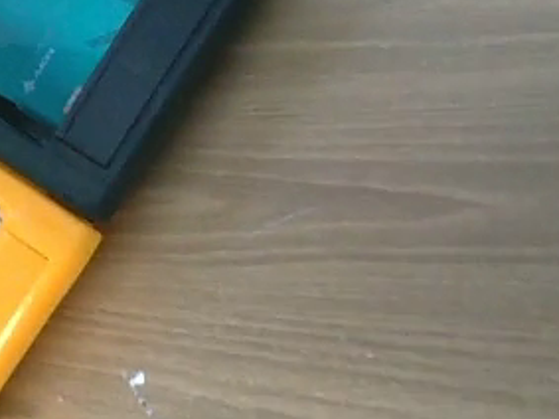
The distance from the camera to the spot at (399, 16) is 9.9 inches.
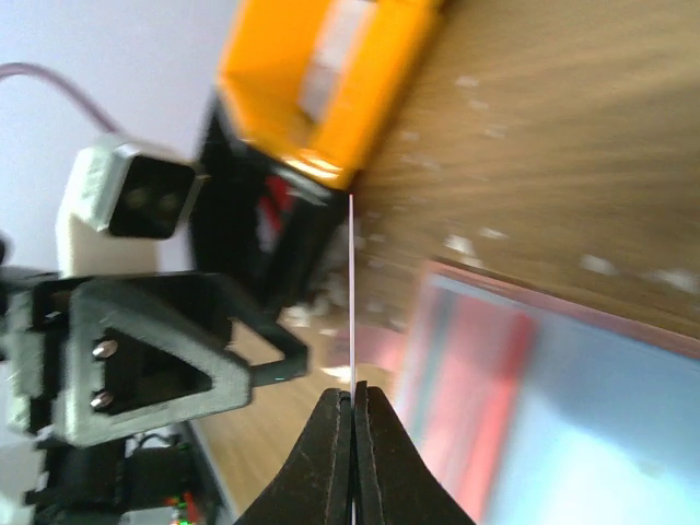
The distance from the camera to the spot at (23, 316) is 6.8 inches.
